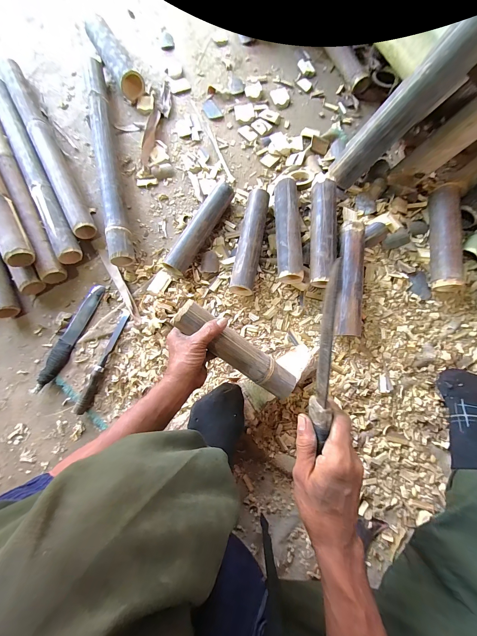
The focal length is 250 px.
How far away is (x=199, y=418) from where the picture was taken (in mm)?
486

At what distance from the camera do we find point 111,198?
617mm

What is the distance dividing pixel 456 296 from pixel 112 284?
33.18 inches

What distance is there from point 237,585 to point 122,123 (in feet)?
3.483

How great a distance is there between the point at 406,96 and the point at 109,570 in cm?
76.0

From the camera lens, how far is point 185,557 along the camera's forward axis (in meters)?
0.154

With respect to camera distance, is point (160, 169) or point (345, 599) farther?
point (160, 169)

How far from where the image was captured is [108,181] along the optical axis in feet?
2.041

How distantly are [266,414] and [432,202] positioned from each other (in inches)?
25.56

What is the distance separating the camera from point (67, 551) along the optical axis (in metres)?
0.115

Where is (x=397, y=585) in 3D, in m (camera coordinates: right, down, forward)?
(0.259, 0.435, 0.406)

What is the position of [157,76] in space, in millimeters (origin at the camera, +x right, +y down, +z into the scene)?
(-247, -740, 762)

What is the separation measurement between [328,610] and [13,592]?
0.318 m

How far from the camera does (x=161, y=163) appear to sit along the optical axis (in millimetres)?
695

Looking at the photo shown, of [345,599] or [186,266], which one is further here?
[186,266]

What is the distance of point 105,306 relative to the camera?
61.8cm

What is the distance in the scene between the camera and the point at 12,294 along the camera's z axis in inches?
22.91

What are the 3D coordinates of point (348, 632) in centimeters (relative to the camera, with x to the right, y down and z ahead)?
(10.8, 30.9, 24.5)

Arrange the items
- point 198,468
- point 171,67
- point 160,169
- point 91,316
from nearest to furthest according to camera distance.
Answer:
point 198,468 → point 91,316 → point 160,169 → point 171,67

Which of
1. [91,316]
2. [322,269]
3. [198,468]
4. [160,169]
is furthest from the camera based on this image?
[160,169]

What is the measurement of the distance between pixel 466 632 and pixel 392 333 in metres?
0.453

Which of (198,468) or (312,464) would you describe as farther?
(312,464)

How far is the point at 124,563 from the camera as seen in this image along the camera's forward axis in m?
0.127
